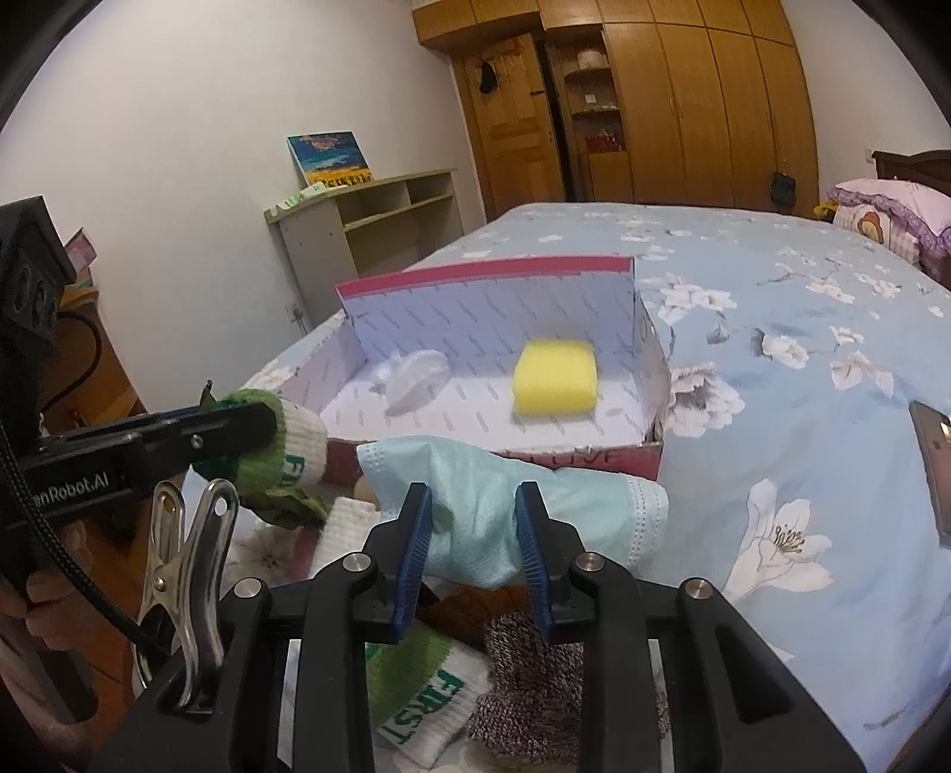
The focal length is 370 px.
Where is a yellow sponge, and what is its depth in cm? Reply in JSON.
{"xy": [554, 377], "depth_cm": 25.2}
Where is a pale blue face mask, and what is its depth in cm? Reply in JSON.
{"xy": [594, 506], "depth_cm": 12.6}
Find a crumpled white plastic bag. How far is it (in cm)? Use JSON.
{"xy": [415, 371], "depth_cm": 29.2}
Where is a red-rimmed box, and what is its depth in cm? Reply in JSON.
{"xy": [475, 267], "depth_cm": 28.7}
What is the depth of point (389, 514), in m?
0.13
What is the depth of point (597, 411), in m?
0.25
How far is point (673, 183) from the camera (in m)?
2.07
